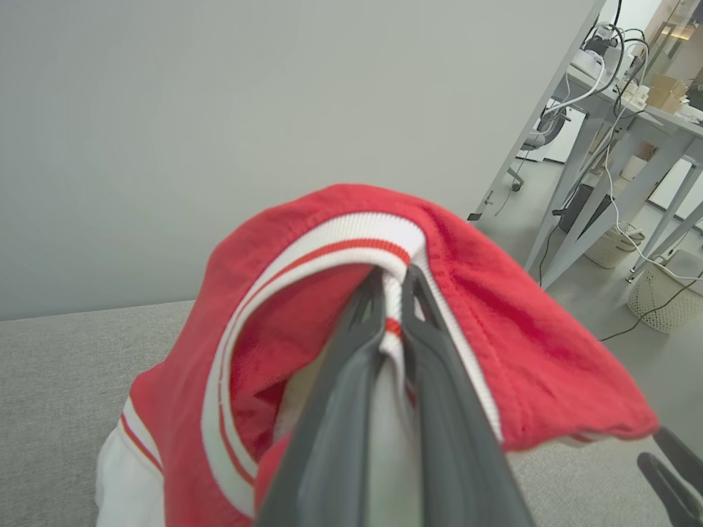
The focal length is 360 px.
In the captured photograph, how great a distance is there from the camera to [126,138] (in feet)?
1.417

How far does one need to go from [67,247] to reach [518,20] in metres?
0.708

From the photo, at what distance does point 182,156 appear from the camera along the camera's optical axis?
0.469m

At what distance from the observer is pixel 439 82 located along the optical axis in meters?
0.529

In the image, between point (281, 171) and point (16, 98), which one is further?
point (281, 171)

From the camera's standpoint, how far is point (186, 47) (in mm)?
392

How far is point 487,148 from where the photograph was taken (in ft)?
2.177

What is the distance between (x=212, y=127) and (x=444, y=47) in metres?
0.343

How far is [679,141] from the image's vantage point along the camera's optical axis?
3.115 feet

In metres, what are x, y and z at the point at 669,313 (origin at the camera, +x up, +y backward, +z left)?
(-0.238, -1.537, -1.487)

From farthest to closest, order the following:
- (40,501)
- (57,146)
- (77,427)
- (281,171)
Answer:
1. (281,171)
2. (57,146)
3. (77,427)
4. (40,501)

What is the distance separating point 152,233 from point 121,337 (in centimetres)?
23.9

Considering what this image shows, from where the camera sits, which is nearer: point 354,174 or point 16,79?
point 16,79

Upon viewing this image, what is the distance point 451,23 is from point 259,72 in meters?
0.278

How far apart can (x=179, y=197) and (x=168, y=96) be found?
5.32 inches

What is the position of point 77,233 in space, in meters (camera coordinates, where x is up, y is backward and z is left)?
(0.040, -0.484, 0.358)

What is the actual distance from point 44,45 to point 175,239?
0.266m

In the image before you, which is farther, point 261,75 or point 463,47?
point 463,47

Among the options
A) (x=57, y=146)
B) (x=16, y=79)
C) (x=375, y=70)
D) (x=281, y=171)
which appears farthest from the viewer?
(x=281, y=171)

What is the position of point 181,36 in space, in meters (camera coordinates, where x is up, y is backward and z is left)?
(0.245, -0.383, 0.183)

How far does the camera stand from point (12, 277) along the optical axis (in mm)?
488

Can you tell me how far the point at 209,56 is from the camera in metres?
0.405

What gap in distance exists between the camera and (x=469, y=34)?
0.500 meters
